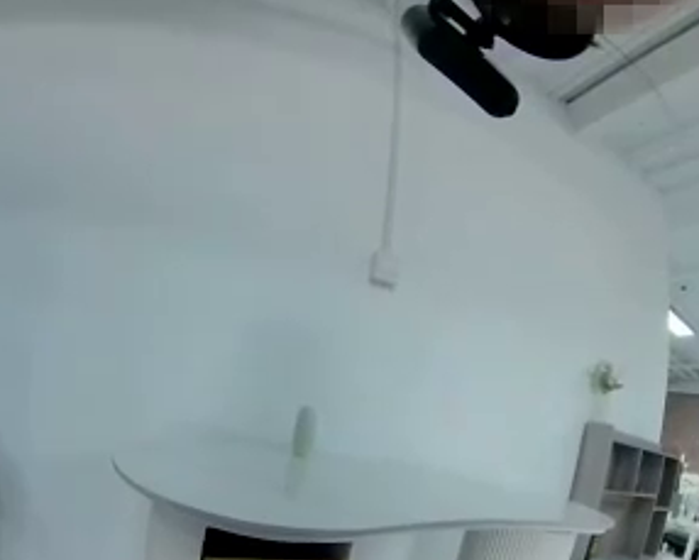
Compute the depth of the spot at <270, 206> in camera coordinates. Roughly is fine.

1091 millimetres.

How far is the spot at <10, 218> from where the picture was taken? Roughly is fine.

780 millimetres.

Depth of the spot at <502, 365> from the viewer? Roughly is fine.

1321 millimetres.

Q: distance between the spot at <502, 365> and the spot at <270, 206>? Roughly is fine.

949 millimetres.

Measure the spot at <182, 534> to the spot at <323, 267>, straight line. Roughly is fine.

834 millimetres.

